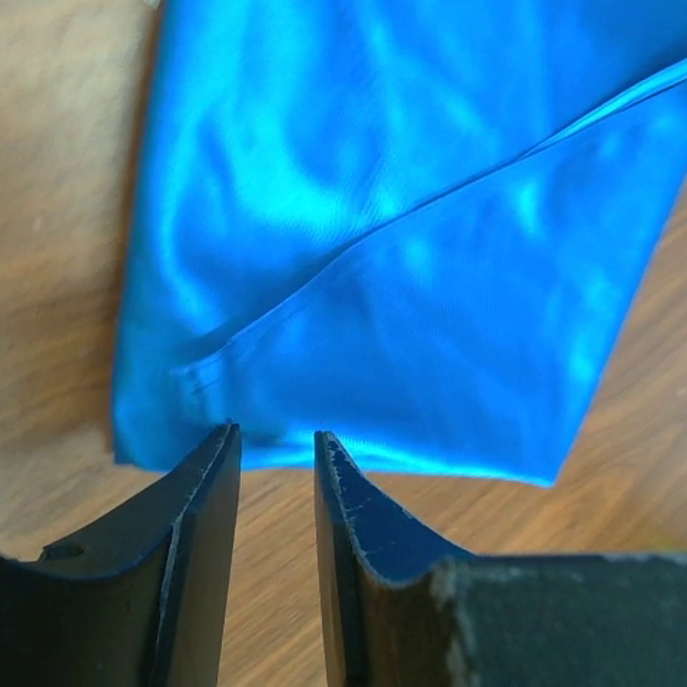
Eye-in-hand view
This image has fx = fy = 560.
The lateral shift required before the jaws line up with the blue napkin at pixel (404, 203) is 4.4 centimeters to the right.
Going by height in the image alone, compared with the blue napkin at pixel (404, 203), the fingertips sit lower.
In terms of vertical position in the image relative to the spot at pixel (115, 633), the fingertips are further up.
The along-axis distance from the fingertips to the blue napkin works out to 9.2 centimeters.
